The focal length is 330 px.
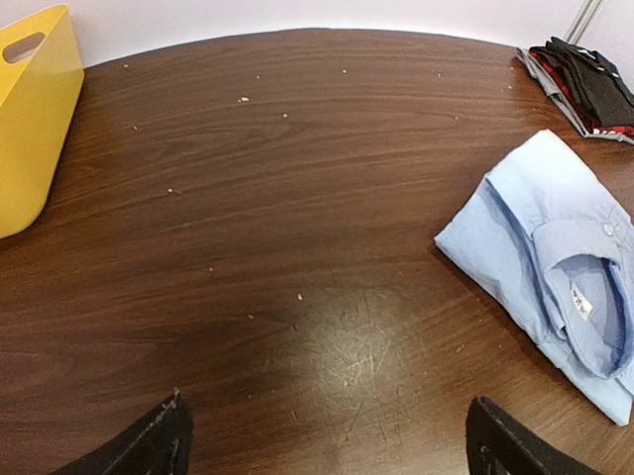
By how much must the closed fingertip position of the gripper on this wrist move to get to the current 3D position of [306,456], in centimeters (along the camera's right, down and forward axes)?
(-1.3, 8.4, 9.6)

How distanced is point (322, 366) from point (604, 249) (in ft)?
0.85

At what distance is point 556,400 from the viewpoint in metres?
0.22

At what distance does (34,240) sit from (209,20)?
396 mm

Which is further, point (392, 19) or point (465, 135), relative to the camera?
point (392, 19)

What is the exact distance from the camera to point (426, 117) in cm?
36.2

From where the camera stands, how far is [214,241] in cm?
25.6

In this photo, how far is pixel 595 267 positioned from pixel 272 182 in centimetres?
30.6

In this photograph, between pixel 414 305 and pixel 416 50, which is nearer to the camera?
pixel 414 305

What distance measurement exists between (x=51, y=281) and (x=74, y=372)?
0.09 meters

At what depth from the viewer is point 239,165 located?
0.968 feet

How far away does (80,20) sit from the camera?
31.8 cm

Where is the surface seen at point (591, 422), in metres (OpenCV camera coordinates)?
(0.245, 0.160, 0.209)

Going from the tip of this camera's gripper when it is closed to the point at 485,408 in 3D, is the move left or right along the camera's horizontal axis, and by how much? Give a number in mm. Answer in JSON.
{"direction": "right", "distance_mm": 45}

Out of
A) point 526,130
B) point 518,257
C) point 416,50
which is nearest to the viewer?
point 518,257

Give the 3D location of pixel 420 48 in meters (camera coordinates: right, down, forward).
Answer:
(0.152, -0.317, 0.452)

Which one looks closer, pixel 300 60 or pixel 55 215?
pixel 55 215

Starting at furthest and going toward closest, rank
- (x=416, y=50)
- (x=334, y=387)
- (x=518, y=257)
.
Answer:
(x=416, y=50)
(x=518, y=257)
(x=334, y=387)

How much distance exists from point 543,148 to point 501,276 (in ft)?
0.55

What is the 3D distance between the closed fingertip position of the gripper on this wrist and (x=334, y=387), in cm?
12.8

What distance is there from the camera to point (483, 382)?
0.22 metres

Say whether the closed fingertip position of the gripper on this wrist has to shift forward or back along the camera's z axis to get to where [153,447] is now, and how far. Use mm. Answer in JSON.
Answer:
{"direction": "back", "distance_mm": 24}

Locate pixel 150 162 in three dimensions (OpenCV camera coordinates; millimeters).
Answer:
(-170, -83, 287)

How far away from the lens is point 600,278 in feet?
0.75

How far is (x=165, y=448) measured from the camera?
7.6 cm

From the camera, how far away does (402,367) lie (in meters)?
0.23

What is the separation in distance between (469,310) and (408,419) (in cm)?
10.1
